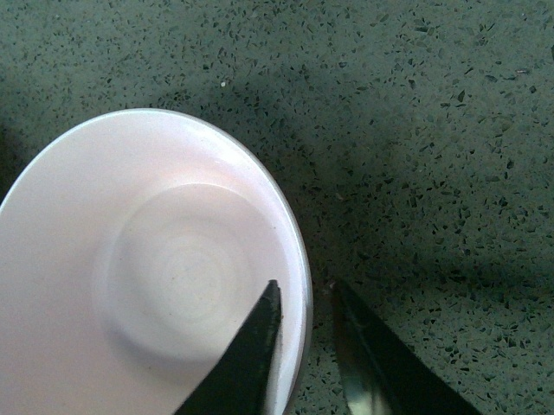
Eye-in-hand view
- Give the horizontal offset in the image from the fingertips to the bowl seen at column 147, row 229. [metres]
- From here, 0.06 metres to the left.
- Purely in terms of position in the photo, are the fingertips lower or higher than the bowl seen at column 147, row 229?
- The fingertips are lower in the photo.
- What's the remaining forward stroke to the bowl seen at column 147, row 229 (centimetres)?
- Approx. 5 centimetres.
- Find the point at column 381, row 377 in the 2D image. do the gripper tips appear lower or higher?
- The gripper tips are higher in the 2D image.
